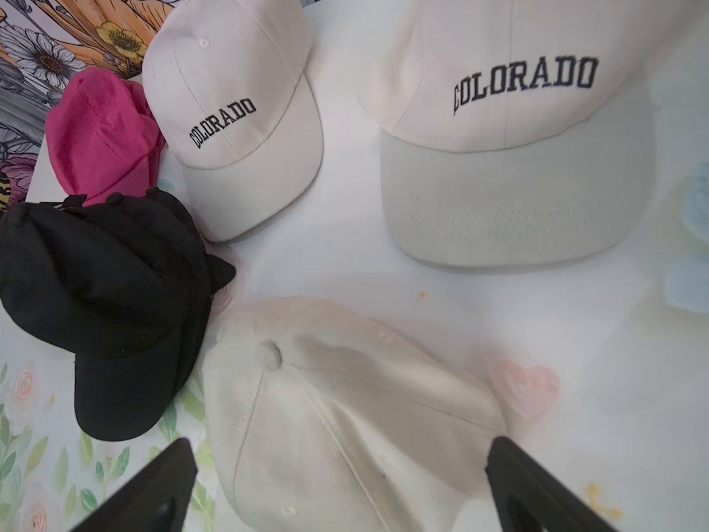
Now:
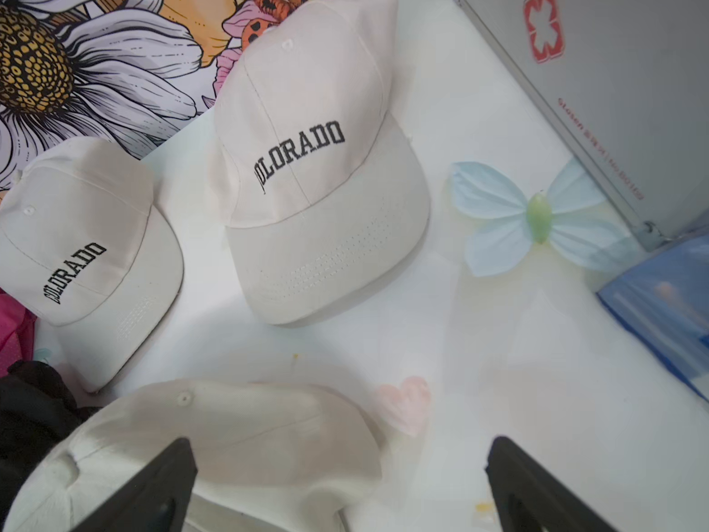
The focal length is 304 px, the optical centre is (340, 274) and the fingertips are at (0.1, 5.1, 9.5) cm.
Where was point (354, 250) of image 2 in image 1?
[540, 219]
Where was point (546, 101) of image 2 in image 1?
out of view
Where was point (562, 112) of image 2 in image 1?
out of view
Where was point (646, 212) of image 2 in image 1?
out of view
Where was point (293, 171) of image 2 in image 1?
[508, 102]
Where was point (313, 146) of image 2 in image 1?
[548, 80]
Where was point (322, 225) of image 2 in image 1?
[509, 177]
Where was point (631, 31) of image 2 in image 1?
out of view
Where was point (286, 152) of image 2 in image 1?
[512, 77]
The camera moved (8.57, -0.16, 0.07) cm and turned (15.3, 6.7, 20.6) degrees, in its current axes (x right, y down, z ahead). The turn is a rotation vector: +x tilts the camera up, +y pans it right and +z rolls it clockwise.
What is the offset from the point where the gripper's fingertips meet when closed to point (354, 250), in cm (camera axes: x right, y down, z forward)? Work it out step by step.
In image 1: (540, 219)
Lens distortion: small
With the camera's turn undone = (540, 219) rotated by (-15.3, -6.7, -20.6) degrees = (472, 246)
Disparity in x = 472 - 354 = 118 px
Pixels from centre = 472 - 340 = 132 px
Depth = (focal length * move right - pixels from centre * move ahead) / disparity = (304 * 8.57 - 132 * 0.07) / 118 = (2605.28 - 9.24) / 118 = 2596.04 / 118 = 22.0 cm
Right of the camera = (x - centre x) * depth / focal length = (354 - 340) * 22.0 / 304 = 1.0 cm
Down from the camera = (y - centre y) * depth / focal length = (250 - 274) * 22.0 / 304 = -1.7 cm
Offset = (right, down, depth) - fingertips = (1.0, -1.7, 22.0) - (0.1, 5.1, 9.5) = (0.9, -6.8, 12.5) cm
Would closing now pinch that exact spot? no
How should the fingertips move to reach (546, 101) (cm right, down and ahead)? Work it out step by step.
In image 1: out of view, so can't triangulate
Estimated depth ≈ 19.3 cm
Right of the camera ≈ 13.1 cm
Down from the camera ≈ -10.3 cm
Offset = (right, down, depth) - fingertips = (13.1, -10.3, 19.3) - (0.1, 5.1, 9.5) = (13.0, -15.4, 9.8) cm
Would closing now pinch that exact spot? no
